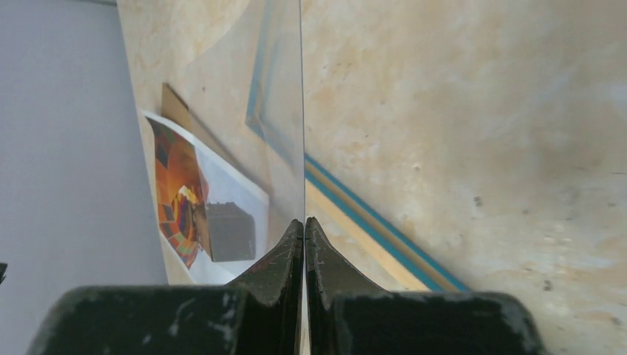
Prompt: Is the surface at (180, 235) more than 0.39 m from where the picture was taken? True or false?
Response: True

